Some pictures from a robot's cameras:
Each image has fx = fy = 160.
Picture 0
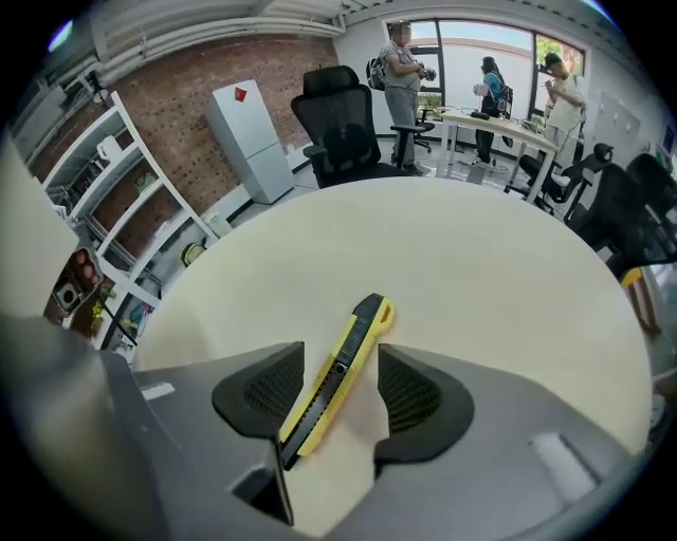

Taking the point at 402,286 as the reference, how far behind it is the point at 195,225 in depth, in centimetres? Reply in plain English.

Close to 147.7 centimeters.

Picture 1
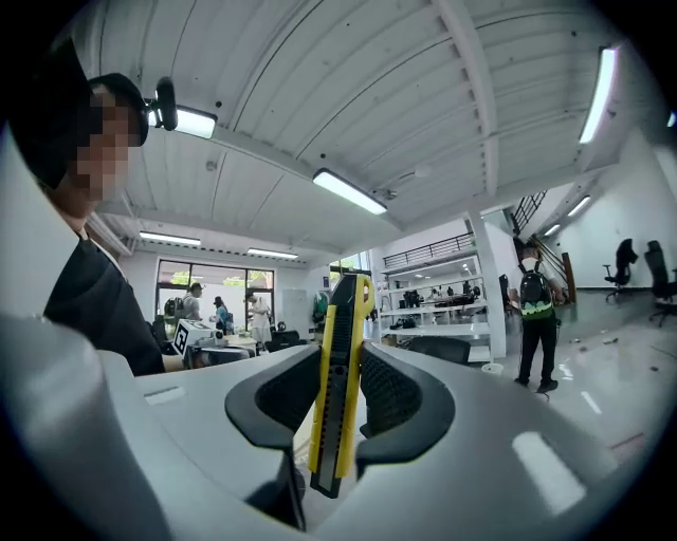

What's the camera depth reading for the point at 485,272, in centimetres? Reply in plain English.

It's 211.3 centimeters away.

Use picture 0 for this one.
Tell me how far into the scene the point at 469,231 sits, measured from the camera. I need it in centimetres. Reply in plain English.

About 18.1 centimeters from the camera.

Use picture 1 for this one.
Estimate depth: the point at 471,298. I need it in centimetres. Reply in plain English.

Approximately 212.2 centimeters.

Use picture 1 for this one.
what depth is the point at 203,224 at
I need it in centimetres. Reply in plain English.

That's 233.0 centimeters.

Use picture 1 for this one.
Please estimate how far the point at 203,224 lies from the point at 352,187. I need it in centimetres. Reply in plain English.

The distance is about 270.0 centimeters.

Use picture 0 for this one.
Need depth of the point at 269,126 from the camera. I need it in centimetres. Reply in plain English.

Maybe 148.3 centimeters.

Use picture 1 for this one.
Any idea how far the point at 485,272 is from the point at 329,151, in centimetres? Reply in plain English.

The distance is about 292.4 centimeters.

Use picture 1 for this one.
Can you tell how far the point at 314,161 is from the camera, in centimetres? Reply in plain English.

About 166.2 centimeters from the camera.

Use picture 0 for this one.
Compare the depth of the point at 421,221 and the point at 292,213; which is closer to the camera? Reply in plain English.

The nearer one is the point at 421,221.

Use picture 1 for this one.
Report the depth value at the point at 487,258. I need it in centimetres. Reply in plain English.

About 211.0 centimeters from the camera.

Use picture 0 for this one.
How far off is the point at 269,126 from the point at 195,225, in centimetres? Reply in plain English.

Estimated: 158.6 centimeters.

